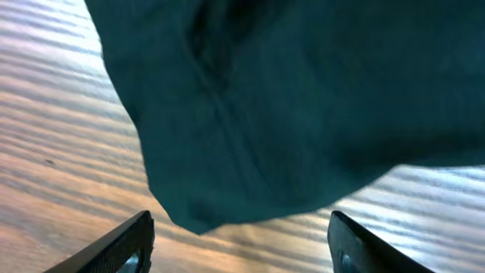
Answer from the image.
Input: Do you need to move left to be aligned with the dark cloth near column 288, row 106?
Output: no
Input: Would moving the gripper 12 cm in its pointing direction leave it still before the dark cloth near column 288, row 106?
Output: no
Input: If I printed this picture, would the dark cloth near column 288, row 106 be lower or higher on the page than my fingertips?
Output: higher
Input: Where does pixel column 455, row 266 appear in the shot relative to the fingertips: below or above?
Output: below
